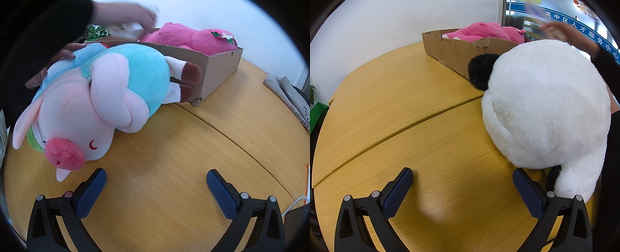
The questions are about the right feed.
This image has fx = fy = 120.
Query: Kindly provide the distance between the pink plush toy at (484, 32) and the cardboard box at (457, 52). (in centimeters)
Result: 21.8
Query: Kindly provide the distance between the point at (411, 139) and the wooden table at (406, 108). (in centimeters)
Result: 5.9
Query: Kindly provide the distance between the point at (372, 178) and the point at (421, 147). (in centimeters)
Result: 7.4
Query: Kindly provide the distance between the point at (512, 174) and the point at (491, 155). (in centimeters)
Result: 3.0
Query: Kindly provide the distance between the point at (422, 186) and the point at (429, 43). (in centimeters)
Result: 35.5
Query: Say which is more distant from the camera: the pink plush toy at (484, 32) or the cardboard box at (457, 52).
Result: pink plush toy
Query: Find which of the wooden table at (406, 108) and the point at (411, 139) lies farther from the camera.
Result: wooden table at (406, 108)
